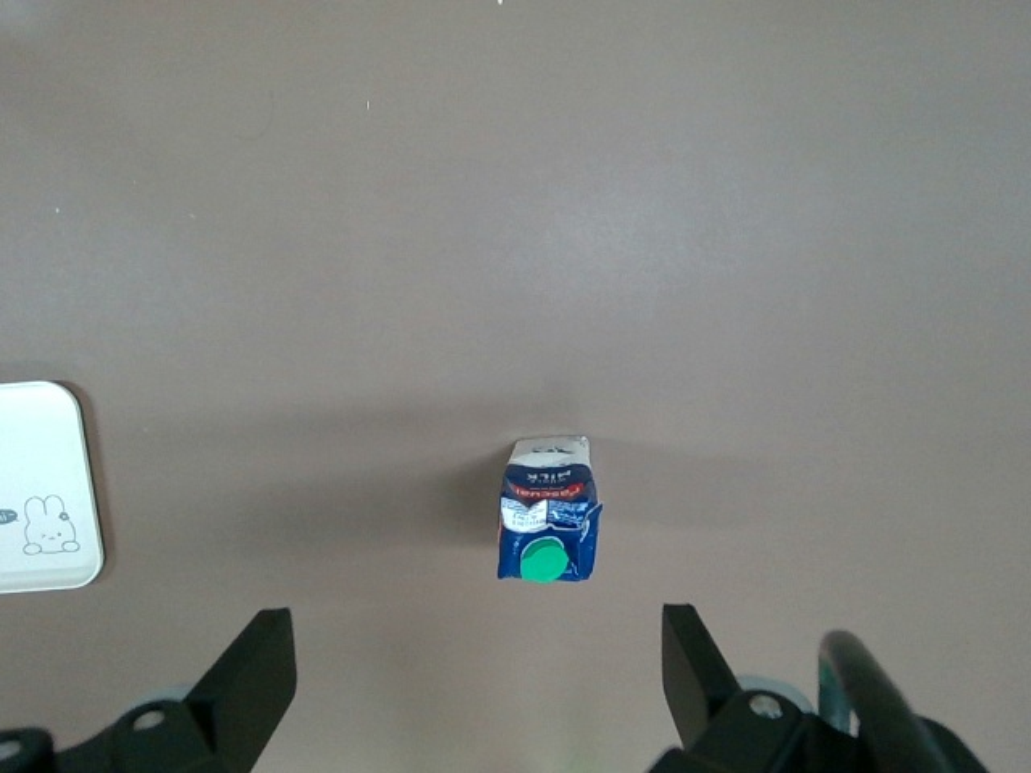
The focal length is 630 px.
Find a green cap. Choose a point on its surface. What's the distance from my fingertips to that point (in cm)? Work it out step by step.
Where the fingertips would meet: at (478, 615), depth ≈ 16.4 cm
Green cap: at (542, 564), depth ≈ 45.1 cm
Forward = object depth - fingertip depth = 45.1 - 16.4 = 28.7 cm
Right of the fingertips ≈ 2.7 cm
Down from the fingertips ≈ 6.7 cm
Straight-line distance = √(forward² + right² + down²) = √(28.7² + 2.7² + 6.7²) = 29.6 cm
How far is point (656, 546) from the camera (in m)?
0.636
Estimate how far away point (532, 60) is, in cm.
57.2
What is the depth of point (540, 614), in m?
0.648
